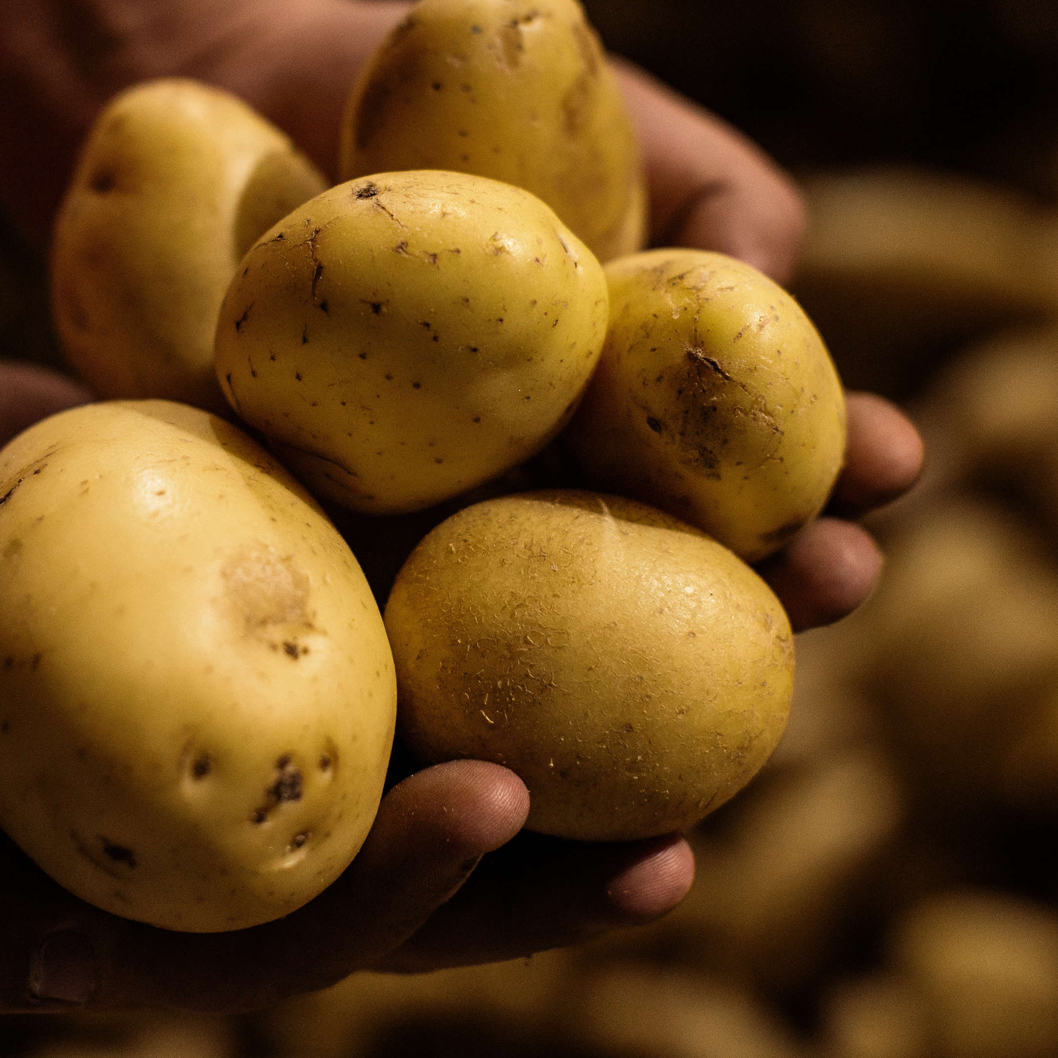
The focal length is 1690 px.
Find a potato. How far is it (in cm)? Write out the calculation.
Position in the image: (160, 667)
Endpoints: (40, 424), (284, 912)
Apparent size = sqrt((284 - 40)**2 + (912 - 424)**2) = 546 px
Physical size ~ 9.8 cm
Depth = focal length * physical size / apparent size = 1690 * 9.8 / 546 = 30.3 cm
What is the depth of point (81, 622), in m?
0.298
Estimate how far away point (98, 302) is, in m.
0.385
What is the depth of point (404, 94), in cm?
37.3
